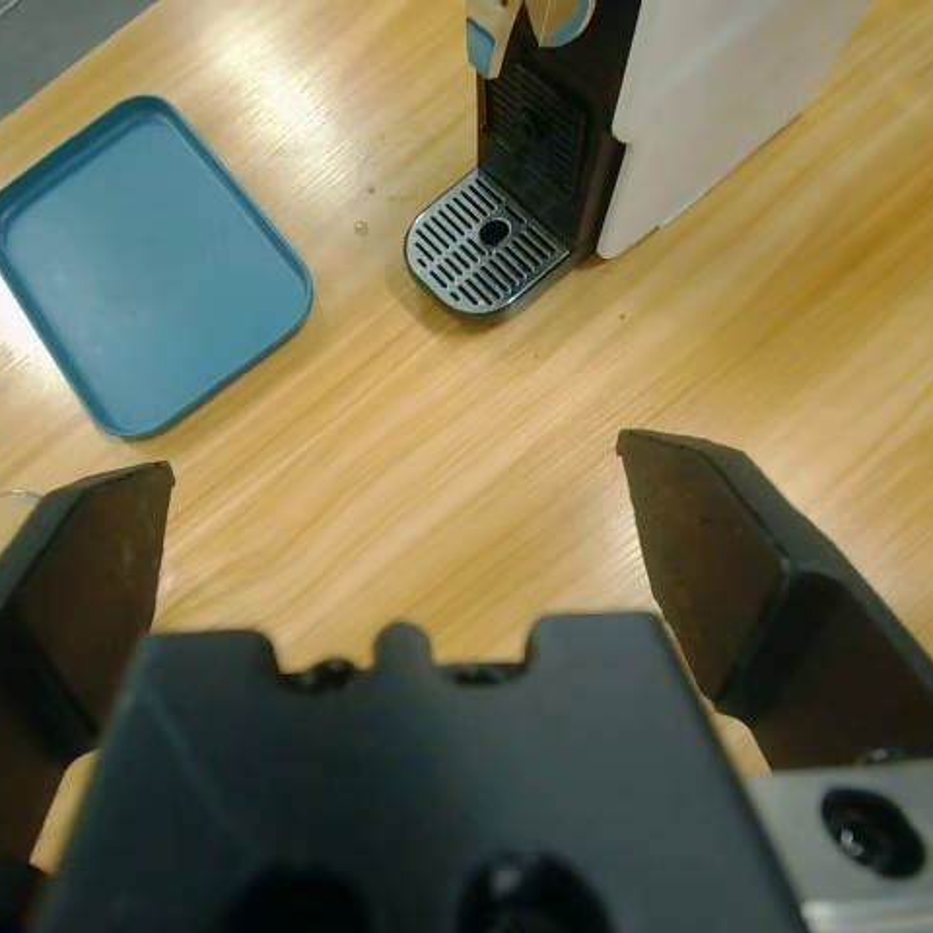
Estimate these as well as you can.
Is the blue tray more than 20 inches in width? Yes or no?
No.
